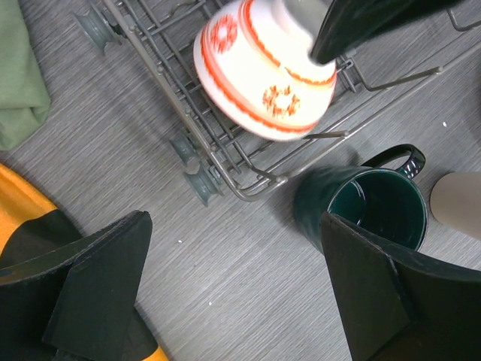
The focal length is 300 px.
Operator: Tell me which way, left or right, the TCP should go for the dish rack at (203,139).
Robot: Left.
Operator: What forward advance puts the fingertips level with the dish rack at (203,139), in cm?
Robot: 6.5 cm.
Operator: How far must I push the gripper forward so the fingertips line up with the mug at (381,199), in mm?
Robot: 81 mm.
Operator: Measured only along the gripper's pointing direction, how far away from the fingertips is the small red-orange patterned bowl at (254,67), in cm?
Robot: 8.4 cm.
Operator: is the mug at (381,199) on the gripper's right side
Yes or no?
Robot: Yes.
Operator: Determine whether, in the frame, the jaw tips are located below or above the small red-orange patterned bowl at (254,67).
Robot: Below.
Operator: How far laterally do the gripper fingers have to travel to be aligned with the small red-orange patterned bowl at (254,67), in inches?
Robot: Right by 0.5 in.
